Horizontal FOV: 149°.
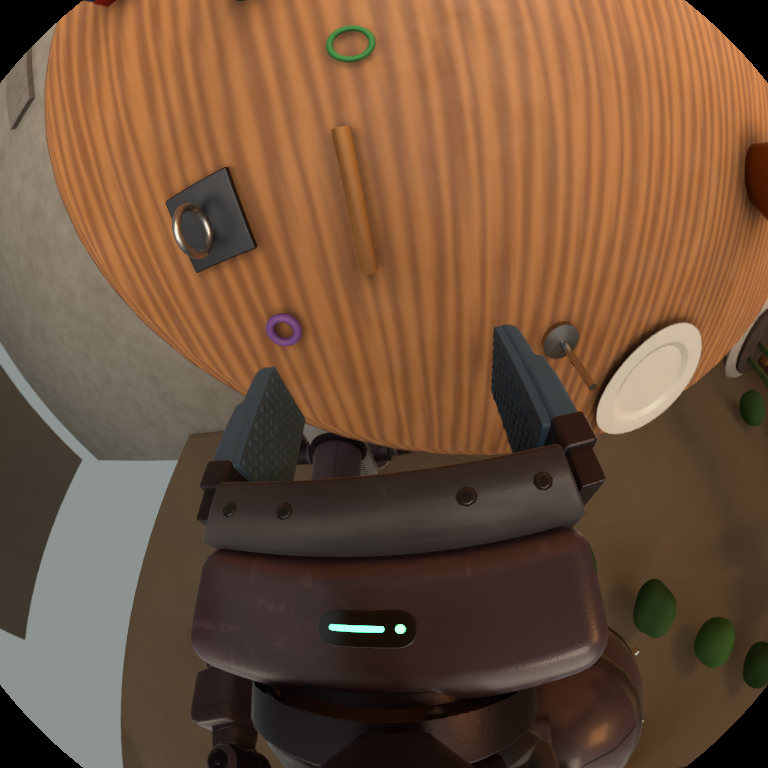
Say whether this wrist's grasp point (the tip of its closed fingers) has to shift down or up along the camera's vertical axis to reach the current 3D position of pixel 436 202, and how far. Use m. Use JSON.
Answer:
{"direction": "up", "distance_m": 0.157}

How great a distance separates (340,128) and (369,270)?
13.1 cm

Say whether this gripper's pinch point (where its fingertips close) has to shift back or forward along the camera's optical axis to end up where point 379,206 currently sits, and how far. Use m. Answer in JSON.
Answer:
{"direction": "forward", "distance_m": 0.094}

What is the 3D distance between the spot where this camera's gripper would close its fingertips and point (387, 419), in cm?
29.1

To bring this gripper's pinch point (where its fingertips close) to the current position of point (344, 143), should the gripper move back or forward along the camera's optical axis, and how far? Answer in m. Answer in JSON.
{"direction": "forward", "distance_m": 0.043}

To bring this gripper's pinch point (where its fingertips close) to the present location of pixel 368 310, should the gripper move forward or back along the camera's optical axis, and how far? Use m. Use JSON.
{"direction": "forward", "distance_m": 0.168}

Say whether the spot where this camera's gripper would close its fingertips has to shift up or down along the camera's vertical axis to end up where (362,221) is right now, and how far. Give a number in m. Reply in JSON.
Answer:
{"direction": "up", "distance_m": 0.135}

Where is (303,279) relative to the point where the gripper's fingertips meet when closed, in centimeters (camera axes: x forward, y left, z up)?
(14.1, 8.2, 10.1)

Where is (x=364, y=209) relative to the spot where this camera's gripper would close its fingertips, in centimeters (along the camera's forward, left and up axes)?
(8.5, 1.8, 14.4)

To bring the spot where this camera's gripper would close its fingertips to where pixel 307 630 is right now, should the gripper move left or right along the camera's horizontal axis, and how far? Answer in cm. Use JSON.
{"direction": "left", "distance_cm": 1.7}

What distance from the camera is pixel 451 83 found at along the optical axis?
14.4 cm

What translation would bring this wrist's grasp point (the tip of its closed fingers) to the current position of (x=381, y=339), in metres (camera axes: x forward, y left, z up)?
(0.193, 0.004, 0.047)

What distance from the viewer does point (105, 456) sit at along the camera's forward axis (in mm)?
2394

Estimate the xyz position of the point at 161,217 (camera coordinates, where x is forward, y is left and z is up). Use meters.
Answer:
(0.208, 0.230, 0.172)

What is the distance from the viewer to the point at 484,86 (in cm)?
14.3

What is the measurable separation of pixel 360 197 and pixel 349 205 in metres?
0.012

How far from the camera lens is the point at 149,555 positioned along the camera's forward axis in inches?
47.25

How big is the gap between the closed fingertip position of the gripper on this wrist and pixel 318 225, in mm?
186

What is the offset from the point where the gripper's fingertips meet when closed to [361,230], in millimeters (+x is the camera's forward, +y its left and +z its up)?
(96, 21, 128)

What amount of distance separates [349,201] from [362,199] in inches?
0.43
